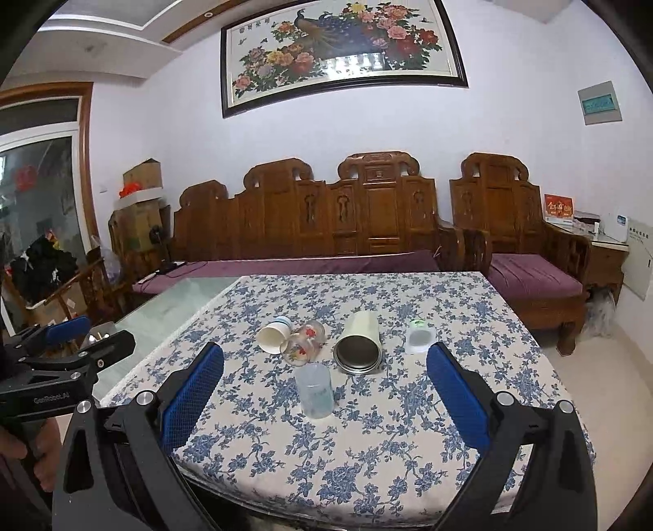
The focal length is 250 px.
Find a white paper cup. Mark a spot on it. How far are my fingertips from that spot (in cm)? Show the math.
Where the fingertips would meet: at (327, 344), depth ≈ 12.9 cm
White paper cup: at (273, 336), depth ≈ 54.3 cm
Forward = object depth − fingertip depth = 54.3 − 12.9 = 41.4 cm
Right of the fingertips ≈ -11.7 cm
Down from the fingertips ≈ 10.0 cm
Distance = √(forward² + right² + down²) = √(41.4² + (-11.7)² + 10.0²) = 44.2 cm
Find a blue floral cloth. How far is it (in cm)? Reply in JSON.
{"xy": [388, 461], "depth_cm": 27.6}
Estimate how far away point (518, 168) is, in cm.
119.6
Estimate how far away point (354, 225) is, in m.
1.574
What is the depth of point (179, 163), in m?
1.829
